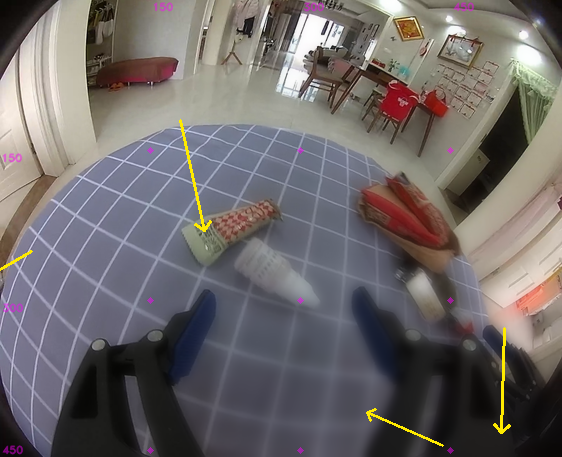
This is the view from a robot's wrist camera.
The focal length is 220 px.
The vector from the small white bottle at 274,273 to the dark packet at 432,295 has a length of 139 millimetres.
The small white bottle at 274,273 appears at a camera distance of 126 millimetres.
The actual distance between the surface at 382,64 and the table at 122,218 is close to 4600 millimetres.
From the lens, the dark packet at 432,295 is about 149 millimetres away.
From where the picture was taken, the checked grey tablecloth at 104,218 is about 131 millimetres away.
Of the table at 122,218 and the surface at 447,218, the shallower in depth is the table at 122,218.
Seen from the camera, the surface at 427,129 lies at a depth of 2265 millimetres.
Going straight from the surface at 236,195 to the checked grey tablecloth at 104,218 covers 116 millimetres.
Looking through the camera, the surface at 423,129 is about 2462 millimetres away.
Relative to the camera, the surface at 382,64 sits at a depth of 2772 millimetres.
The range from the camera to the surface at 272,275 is 126 millimetres.
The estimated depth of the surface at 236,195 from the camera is 178 millimetres.
